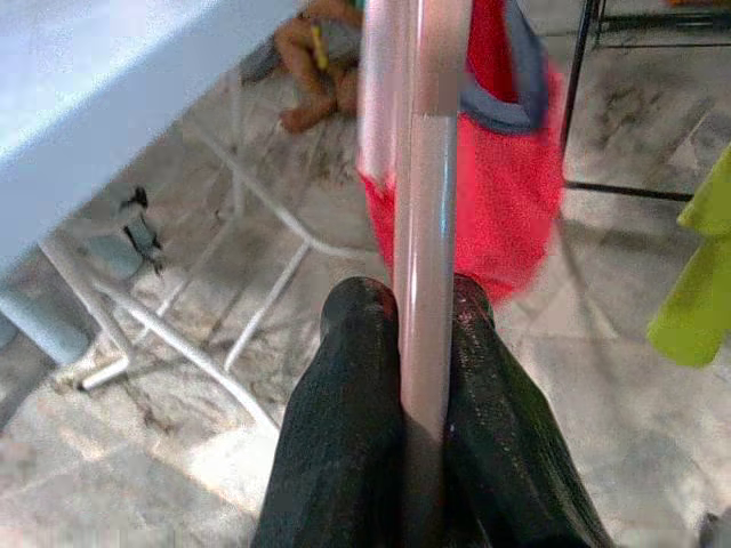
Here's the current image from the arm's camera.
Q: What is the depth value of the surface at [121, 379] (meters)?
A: About 0.981 meters from the camera.
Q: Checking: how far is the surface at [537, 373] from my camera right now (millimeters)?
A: Estimated at 823 millimeters.
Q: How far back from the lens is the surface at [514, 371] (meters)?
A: The surface at [514, 371] sits about 0.067 meters away.
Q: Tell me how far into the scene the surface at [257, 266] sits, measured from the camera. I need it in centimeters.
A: I'd estimate 110.3 centimeters.
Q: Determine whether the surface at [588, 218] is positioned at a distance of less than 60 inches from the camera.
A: Yes
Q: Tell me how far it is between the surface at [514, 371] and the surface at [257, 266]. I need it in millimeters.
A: Roughly 1075 millimeters.
